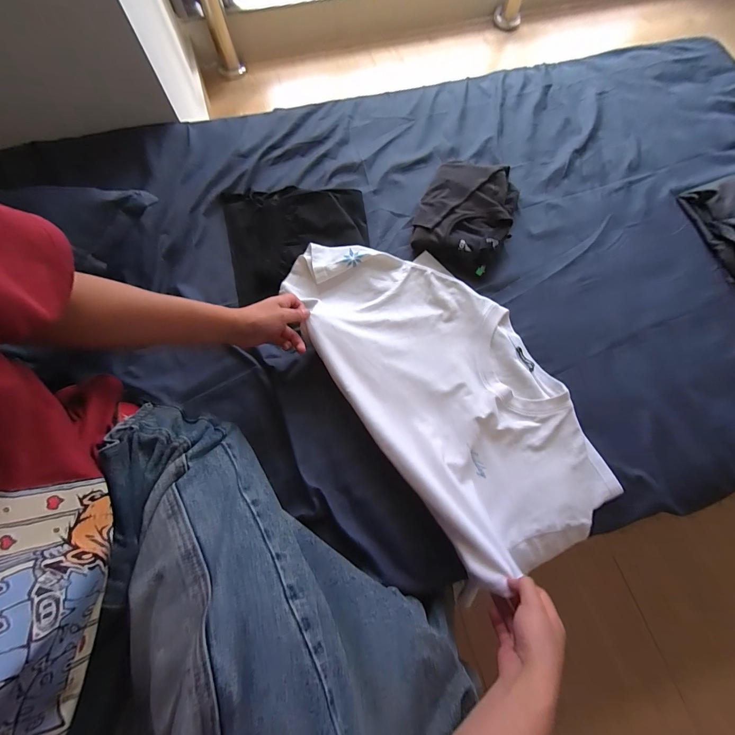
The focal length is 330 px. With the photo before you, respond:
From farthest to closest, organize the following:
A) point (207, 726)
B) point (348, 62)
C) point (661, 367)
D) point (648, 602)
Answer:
point (348, 62) > point (648, 602) > point (661, 367) > point (207, 726)

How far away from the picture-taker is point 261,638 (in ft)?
0.86

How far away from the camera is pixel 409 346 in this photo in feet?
1.89

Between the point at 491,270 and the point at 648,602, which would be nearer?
the point at 491,270

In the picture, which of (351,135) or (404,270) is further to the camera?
(351,135)

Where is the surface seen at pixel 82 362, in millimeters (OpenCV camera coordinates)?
(-452, -8, 526)

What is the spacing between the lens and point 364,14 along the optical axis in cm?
129.2

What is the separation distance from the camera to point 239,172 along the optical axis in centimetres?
68.5

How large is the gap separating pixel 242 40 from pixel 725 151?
1.52 m

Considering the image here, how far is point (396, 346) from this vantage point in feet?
1.88

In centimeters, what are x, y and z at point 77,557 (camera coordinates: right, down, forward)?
(-20.9, 13.7, 23.8)

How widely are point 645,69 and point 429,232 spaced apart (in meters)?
0.76

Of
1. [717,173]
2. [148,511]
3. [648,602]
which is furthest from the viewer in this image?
[648,602]

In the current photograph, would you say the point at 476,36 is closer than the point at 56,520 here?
No

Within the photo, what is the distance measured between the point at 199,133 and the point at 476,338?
2.391ft

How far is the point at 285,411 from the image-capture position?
0.54 m

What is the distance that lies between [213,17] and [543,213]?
1349 mm

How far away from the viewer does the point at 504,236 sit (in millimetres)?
632

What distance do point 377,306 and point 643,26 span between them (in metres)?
1.97

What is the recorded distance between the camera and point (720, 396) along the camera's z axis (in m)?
0.54

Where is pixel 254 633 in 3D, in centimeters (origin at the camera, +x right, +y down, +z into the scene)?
(-8.9, 21.0, 26.2)

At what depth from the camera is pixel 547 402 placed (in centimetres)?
53.7

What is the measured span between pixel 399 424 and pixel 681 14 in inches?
89.00
